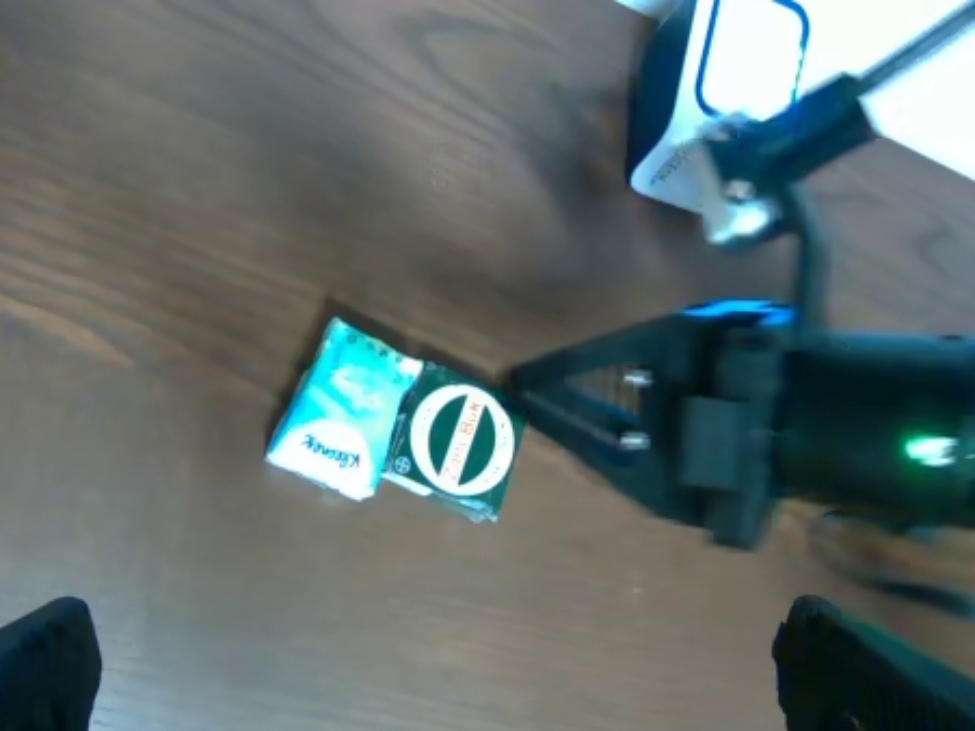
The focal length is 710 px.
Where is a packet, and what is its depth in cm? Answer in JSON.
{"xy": [331, 440], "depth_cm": 32.7}
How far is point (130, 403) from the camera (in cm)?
33.0
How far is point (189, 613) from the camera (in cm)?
31.8
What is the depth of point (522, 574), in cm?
37.8
